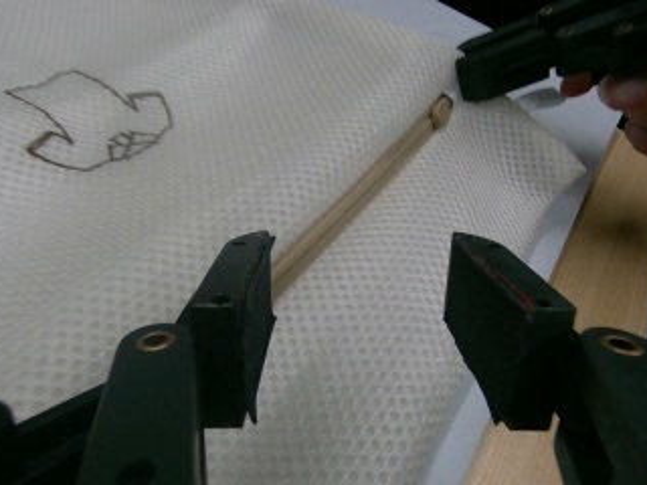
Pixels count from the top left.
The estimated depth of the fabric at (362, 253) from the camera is 17.9 cm.
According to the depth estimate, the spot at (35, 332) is 11.7 cm from the camera.
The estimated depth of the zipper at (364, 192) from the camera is 19.6 cm.
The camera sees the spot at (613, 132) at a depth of 33.2 cm.
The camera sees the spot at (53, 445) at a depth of 6.2 cm.
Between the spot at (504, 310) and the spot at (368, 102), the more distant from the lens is the spot at (368, 102).
